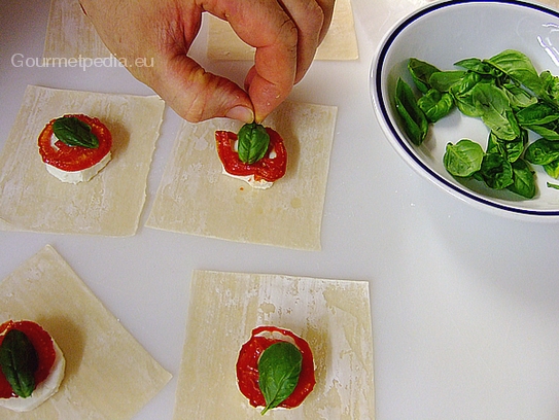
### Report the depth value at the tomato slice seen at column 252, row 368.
Looks like 481 mm.

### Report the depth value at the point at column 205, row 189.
Looks like 549 mm.

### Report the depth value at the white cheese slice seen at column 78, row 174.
Looks like 540 mm.

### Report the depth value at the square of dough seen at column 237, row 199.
Looks like 548 mm.

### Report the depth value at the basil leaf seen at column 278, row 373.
Looks like 458 mm.

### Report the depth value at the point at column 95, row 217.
Looks like 537 mm.

